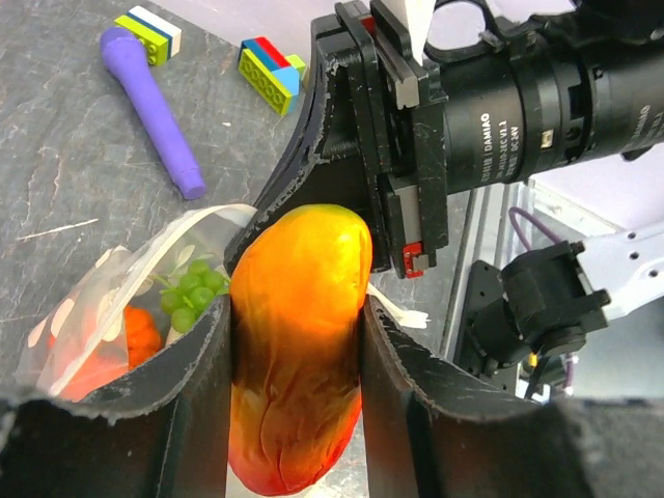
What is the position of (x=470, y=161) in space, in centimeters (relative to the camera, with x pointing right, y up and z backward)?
(5.2, 3.3, -17.1)

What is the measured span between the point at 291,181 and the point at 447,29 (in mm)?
485

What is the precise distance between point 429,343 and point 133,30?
50.1 centimetres

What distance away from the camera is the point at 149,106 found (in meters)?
0.474

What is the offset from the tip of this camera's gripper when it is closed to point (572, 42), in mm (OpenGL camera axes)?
(97, 93, -16)

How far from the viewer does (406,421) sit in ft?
0.244

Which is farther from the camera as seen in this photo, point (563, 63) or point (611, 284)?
point (611, 284)

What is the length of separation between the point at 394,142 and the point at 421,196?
22mm

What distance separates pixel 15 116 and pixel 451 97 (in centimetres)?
47.1

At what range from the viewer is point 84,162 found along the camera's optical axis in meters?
0.444

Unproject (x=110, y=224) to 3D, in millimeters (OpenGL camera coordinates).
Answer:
(-214, 24, -419)

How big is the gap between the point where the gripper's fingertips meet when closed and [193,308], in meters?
0.214

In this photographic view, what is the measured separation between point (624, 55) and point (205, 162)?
0.418 metres

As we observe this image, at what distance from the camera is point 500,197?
2.137ft

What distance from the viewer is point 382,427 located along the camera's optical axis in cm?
9.7

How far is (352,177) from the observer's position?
0.181 meters

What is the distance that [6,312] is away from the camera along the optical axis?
13.68 inches

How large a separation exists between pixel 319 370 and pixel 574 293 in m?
0.328

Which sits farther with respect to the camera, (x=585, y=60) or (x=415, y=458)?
(x=585, y=60)

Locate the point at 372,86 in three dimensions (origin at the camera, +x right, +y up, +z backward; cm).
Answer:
(1.3, 5.4, -15.0)

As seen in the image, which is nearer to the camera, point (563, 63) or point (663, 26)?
point (663, 26)

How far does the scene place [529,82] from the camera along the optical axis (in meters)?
0.163

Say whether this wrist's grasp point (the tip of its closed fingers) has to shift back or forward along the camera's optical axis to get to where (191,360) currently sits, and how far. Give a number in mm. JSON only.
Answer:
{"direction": "back", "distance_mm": 59}

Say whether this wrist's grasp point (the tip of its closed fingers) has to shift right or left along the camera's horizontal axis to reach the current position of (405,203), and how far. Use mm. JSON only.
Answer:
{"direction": "right", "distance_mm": 38}

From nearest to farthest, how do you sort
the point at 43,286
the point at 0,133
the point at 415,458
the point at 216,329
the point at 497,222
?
the point at 415,458 < the point at 216,329 < the point at 43,286 < the point at 0,133 < the point at 497,222

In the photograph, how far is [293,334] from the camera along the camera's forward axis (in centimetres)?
12.2

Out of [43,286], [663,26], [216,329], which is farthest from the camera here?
[43,286]
